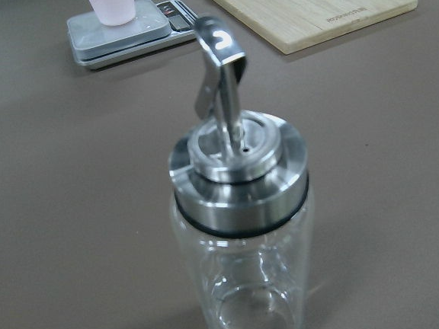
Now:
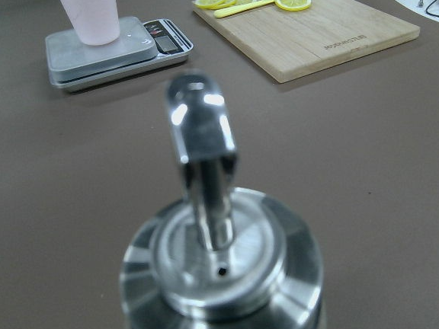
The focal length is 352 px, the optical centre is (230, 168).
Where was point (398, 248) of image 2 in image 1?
[391, 188]
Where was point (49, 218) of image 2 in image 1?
[85, 175]
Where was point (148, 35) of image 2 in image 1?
[161, 15]
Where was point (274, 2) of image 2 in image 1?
out of view
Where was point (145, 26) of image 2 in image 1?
[158, 6]
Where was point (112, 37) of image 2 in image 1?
[129, 17]
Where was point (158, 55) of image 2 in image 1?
[171, 33]
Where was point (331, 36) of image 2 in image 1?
[334, 9]
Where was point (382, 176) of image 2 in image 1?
[379, 131]
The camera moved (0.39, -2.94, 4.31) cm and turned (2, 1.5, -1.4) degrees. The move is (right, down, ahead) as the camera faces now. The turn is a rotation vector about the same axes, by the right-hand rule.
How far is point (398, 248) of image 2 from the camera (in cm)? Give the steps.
Same point in image 1: (391, 188)
Lens distortion: small
Without the rotation = (391, 188) rotated by (-2, -1.5, 1.4) degrees = (380, 204)
Disparity in y = 204 − 248 = -44 px
Pixels from centre = 204 − 168 = 36 px
Depth = (focal length × move down − pixels from centre × move ahead) ÷ disparity = (352 × (-2.94) − 36 × 4.31) ÷ (-44) = (-1034.88 − 155.16) ÷ (-44) = -1190.04 ÷ (-44) = 27.0 cm
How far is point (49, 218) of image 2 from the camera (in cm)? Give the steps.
Same point in image 1: (85, 175)
Lens distortion: small
Without the rotation = (85, 175) rotated by (-2, -1.5, 1.4) degrees = (74, 184)
Disparity in y = 184 − 218 = -34 px
Pixels from centre = 184 − 168 = 16 px
Depth = (focal length × move down − pixels from centre × move ahead) ÷ disparity = (352 × (-2.94) − 16 × 4.31) ÷ (-34) = (-1034.88 − 68.96) ÷ (-34) = -1103.84 ÷ (-34) = 32.5 cm
